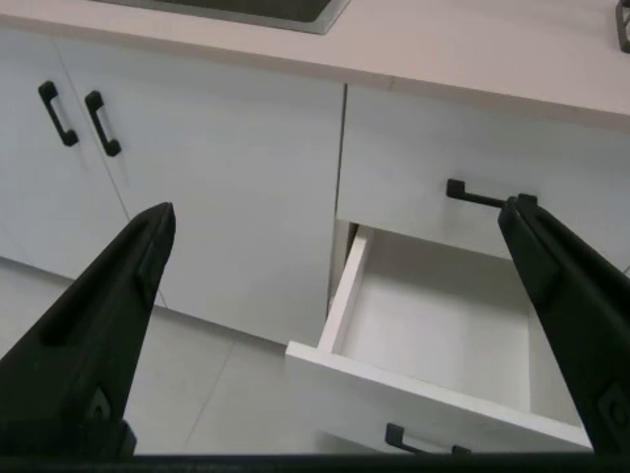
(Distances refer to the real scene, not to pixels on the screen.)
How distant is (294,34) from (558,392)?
1.854 ft

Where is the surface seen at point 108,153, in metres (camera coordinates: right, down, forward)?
(-0.312, -0.125, 0.641)

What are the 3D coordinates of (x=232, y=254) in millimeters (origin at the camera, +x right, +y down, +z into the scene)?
(-147, 32, 761)

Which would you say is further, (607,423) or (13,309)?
(13,309)

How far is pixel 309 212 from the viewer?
2.077 feet

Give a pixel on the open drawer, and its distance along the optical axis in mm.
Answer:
(442, 329), 711 mm

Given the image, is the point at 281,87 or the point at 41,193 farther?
the point at 41,193

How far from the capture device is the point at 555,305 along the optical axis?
10.5 centimetres

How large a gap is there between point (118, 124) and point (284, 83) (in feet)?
0.924

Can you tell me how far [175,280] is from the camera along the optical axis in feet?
2.897

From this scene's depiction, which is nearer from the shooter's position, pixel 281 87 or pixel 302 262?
pixel 281 87

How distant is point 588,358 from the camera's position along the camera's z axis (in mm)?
92

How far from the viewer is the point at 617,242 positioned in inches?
20.53

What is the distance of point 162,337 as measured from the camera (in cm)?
105.1

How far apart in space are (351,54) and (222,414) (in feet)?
2.615

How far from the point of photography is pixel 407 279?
2.531ft

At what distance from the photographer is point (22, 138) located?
713mm

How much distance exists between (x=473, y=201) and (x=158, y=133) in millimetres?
437
